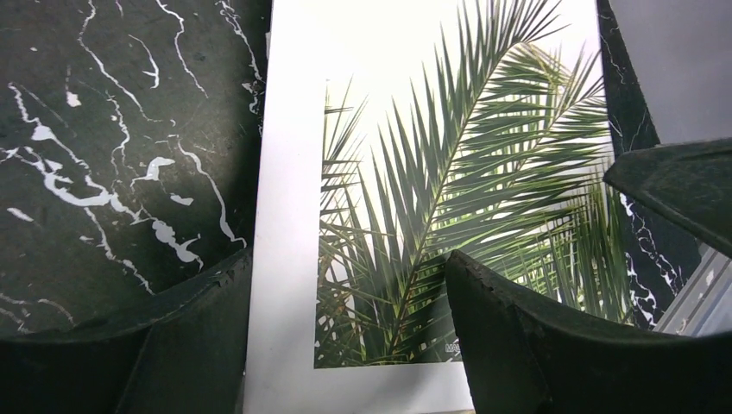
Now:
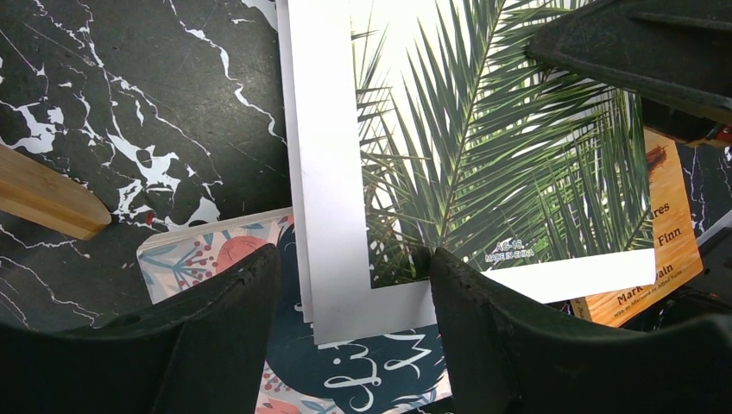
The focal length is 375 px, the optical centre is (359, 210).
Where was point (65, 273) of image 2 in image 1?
out of view
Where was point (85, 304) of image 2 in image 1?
out of view
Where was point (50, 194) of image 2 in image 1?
out of view
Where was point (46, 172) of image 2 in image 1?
out of view
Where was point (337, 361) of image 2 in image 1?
out of view
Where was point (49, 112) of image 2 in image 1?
out of view
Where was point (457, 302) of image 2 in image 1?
on the gripper
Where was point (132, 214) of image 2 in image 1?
out of view
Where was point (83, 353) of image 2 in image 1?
on the gripper
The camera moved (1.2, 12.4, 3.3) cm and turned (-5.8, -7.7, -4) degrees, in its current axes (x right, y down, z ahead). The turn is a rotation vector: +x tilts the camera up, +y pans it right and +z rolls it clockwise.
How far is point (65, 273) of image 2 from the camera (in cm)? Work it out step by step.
Same point in image 1: out of view, so can't triangulate
Estimated depth ≈ 18.8 cm
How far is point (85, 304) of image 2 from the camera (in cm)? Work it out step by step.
Same point in image 1: out of view, so can't triangulate
Estimated depth ≈ 19.3 cm
